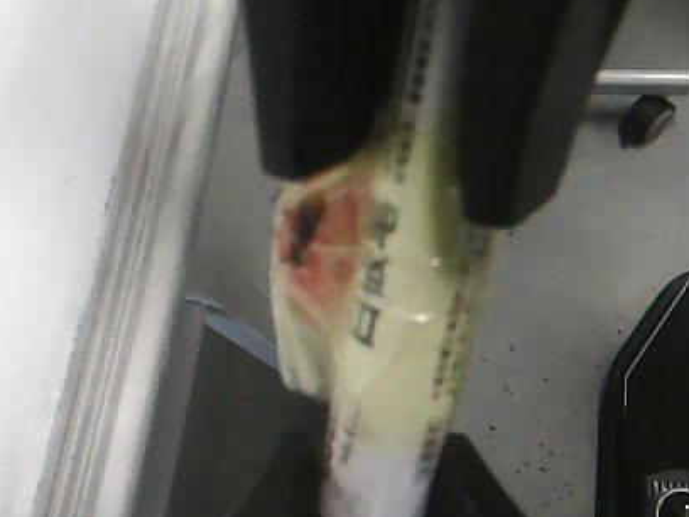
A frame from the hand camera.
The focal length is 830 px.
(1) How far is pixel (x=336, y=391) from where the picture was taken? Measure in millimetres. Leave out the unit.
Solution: 104
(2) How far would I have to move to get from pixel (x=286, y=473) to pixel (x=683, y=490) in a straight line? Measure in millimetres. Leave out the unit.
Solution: 761
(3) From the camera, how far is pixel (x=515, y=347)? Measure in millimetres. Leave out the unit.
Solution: 1009
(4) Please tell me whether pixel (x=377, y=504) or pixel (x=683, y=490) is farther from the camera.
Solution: pixel (x=683, y=490)
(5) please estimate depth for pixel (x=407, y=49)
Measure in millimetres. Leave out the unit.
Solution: 86
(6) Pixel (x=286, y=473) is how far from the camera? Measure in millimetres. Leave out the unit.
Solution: 97
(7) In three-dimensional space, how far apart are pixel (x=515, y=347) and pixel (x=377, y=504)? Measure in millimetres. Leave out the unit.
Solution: 927
